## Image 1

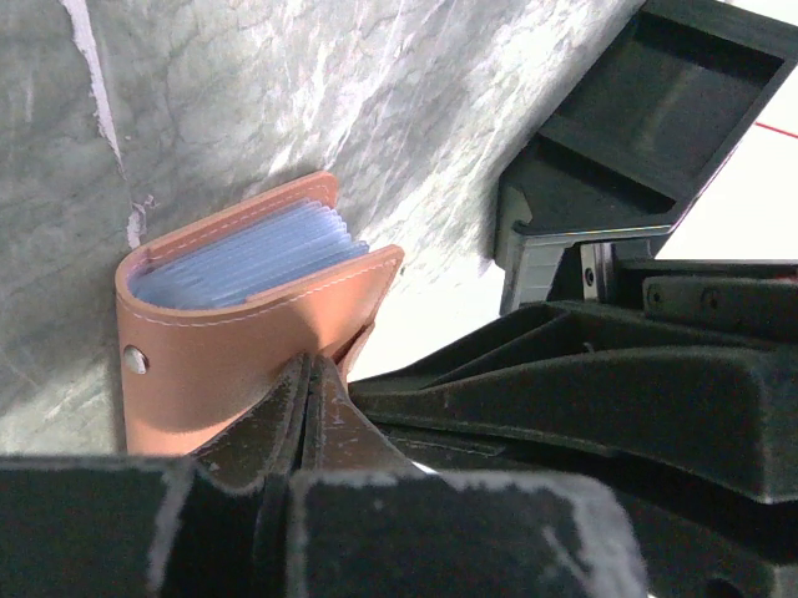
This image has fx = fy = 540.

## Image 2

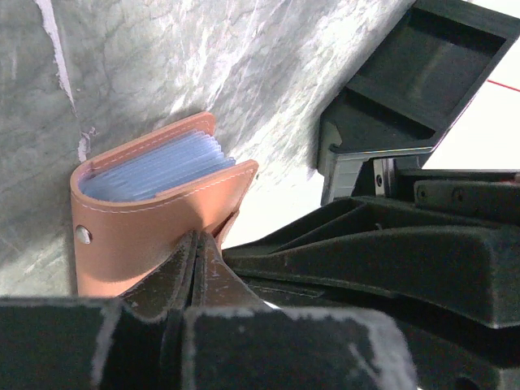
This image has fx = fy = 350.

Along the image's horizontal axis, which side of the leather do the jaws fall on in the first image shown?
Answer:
right
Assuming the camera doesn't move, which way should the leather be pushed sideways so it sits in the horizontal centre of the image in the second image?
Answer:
right
